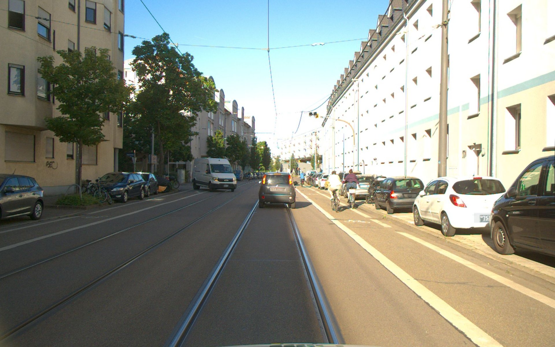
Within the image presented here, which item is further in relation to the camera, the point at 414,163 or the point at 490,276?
the point at 414,163

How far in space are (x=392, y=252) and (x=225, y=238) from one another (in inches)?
148

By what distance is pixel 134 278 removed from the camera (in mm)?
6686

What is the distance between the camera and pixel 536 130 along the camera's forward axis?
14476 mm

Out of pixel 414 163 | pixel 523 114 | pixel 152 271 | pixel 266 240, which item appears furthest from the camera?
pixel 414 163

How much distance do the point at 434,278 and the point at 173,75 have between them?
29558 mm

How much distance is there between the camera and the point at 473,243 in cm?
1061

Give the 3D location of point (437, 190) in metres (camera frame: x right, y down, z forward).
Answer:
(4.29, 0.53, 12.85)

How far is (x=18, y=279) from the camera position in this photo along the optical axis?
665cm

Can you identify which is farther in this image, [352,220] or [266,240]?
[352,220]

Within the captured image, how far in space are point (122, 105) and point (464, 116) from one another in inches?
602

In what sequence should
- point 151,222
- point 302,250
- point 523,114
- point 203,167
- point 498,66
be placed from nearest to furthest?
point 302,250 < point 151,222 < point 523,114 < point 498,66 < point 203,167

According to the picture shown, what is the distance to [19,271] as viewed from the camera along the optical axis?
721 centimetres

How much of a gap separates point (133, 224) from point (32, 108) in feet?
34.9

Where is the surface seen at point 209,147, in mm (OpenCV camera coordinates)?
(-10908, -3380, 70273)

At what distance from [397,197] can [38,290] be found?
1421 cm

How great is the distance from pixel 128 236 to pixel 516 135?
13258 mm

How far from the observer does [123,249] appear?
9.20 m

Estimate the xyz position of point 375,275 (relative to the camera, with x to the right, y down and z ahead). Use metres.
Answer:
(1.43, 1.53, 7.12)

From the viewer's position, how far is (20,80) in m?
20.4

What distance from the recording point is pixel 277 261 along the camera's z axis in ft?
26.4

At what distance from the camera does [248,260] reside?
8.26 m

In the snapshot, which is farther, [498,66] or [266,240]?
[498,66]
